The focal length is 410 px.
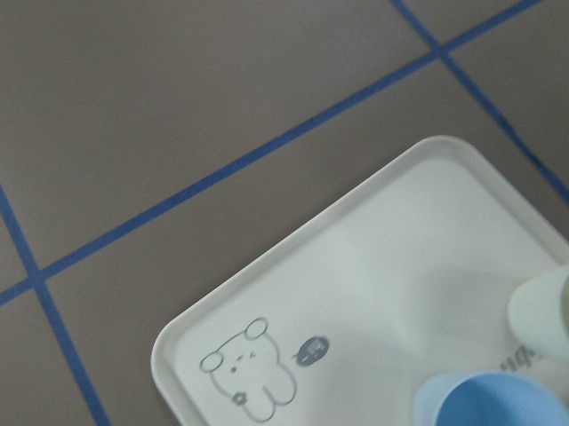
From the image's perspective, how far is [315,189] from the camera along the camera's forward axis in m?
0.341

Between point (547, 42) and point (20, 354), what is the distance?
0.515 metres

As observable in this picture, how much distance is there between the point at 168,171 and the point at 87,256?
0.309 ft

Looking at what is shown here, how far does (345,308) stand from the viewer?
1.032ft

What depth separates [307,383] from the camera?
302mm

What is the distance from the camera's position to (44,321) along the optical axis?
0.322m

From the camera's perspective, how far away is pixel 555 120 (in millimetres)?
349

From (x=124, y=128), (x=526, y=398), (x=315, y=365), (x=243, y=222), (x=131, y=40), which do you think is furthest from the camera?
(x=131, y=40)

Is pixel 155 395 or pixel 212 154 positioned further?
pixel 212 154

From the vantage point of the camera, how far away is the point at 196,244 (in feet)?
1.094

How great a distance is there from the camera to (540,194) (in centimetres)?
33.3

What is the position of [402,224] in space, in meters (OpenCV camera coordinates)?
(0.093, 0.008, 0.329)

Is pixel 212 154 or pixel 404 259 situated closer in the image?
pixel 404 259

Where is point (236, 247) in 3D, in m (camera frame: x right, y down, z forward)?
(-0.038, 0.026, 0.331)

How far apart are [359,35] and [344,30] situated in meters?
0.015

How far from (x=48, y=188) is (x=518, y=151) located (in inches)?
15.60

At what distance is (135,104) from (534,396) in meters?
0.371

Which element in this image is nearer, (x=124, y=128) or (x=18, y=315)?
(x=18, y=315)

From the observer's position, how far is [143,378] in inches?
12.15

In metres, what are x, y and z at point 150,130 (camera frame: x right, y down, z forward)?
(-0.117, -0.074, 0.361)

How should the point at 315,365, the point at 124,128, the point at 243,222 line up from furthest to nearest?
the point at 124,128 > the point at 243,222 > the point at 315,365

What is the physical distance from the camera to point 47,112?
1.212 feet

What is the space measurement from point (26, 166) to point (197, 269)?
17.9 centimetres
